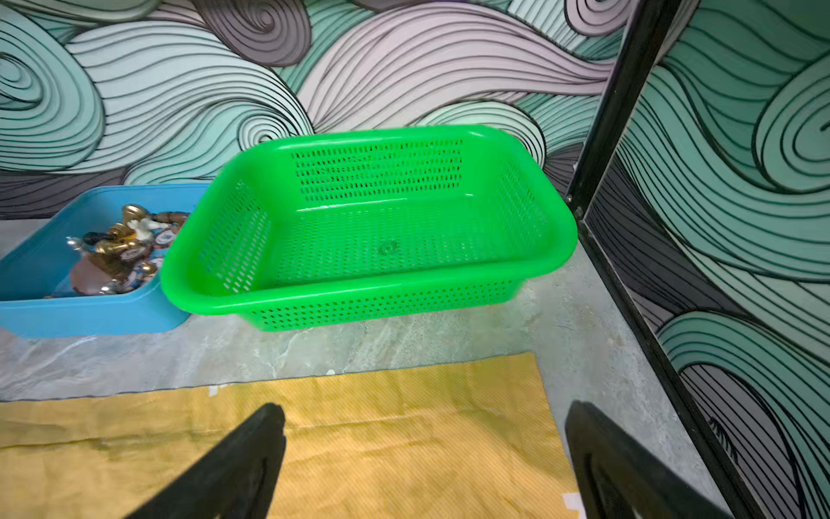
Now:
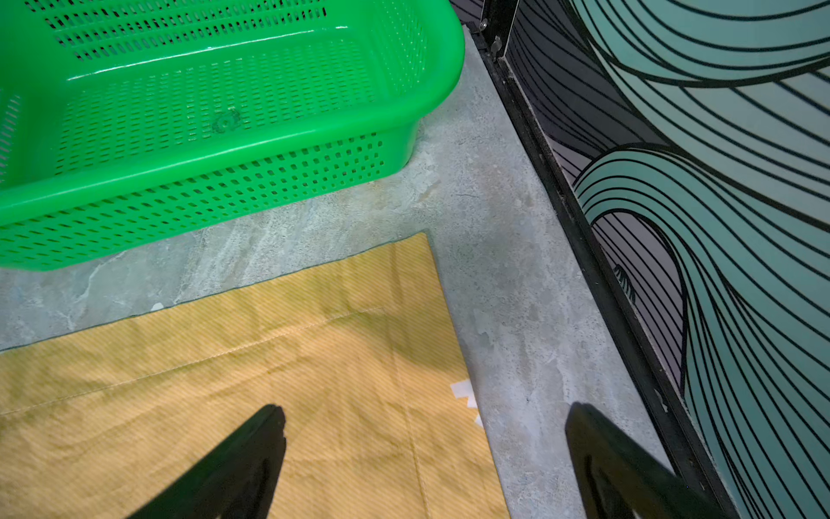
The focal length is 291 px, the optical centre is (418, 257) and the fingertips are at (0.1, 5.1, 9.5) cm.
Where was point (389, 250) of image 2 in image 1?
[503, 361]
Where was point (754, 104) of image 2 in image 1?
[817, 297]
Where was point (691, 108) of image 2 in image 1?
[762, 290]
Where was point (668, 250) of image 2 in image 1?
[767, 412]
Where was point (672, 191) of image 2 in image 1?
[760, 356]
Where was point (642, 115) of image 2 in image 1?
[718, 287]
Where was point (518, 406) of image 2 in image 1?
out of view
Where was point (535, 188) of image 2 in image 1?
[624, 331]
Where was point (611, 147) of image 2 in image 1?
[692, 307]
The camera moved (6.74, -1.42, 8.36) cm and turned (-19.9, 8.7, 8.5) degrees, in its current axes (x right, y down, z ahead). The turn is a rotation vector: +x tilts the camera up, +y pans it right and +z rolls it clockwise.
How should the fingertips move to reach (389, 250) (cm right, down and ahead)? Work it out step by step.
Match in image 1: (503, 361)
Lens distortion: small
With the camera's turn undone = (503, 361) rotated by (19.9, -8.7, -8.5) degrees = (459, 245)
Parallax in x = 459 - 389 = 70 px
Pixels from centre = 459 - 418 = 41 px
Depth = (focal length * move right - pixels from centre * move ahead) / parallax = (291 * 6.74 - 41 * 8.36) / 70 = (1961.34 - 342.76) / 70 = 1618.58 / 70 = 23.1 cm
Right of the camera = (x - centre x) * depth / focal length = (389 - 418) * 23.1 / 291 = -2.3 cm
Down from the camera = (y - centre y) * depth / focal length = (250 - 257) * 23.1 / 291 = -0.6 cm
From the fingertips = (right, down, depth) - fingertips = (-2.3, -0.6, 23.1) - (0.1, 5.1, 9.5) = (-2.4, -5.7, 13.6) cm
Between the fingers? no
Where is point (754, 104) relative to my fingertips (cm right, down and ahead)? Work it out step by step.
Match in image 1: (817, 297)
Lens distortion: small, but non-square pixels can throw off triangulation
Depth by eye ≈ 16.1 cm
Right of the camera ≈ 18.7 cm
Down from the camera ≈ -7.9 cm
From the fingertips = (right, down, depth) - fingertips = (18.7, -7.9, 16.1) - (0.1, 5.1, 9.5) = (18.6, -13.0, 6.6) cm
Between the fingers? no
